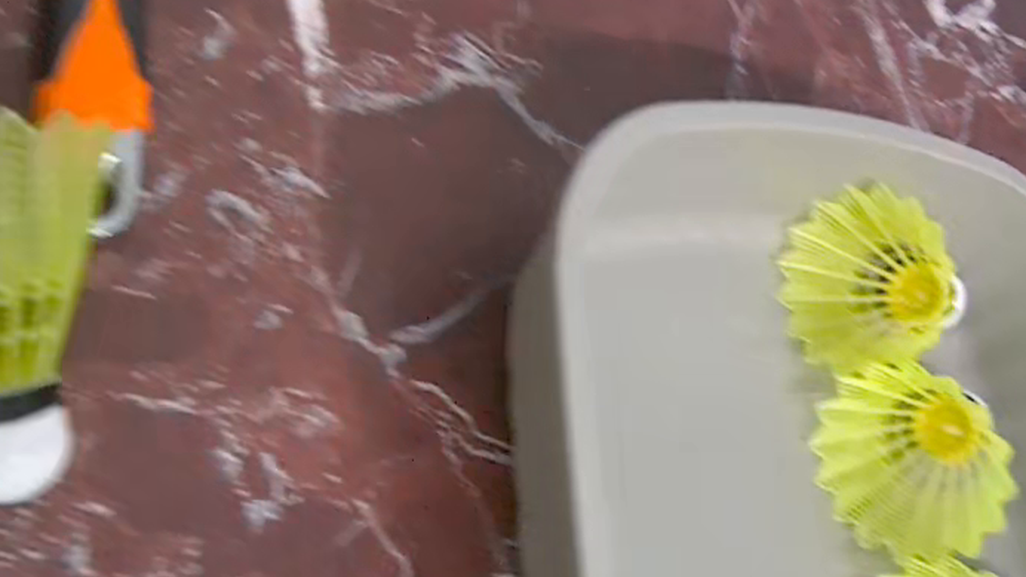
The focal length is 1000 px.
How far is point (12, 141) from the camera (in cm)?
20.5
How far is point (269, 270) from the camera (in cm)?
28.3
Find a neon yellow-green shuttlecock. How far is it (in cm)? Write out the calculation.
Location: (869, 291)
Opposite edges: (787, 307), (945, 248)
Span in pixels = sqrt((945 - 787)**2 + (307 - 248)**2) = 169 px
Real span ~ 5.8 cm
Depth = focal length * real span / span in pixels = 1000 * 5.8 / 169 = 34.3 cm
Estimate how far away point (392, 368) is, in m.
0.29
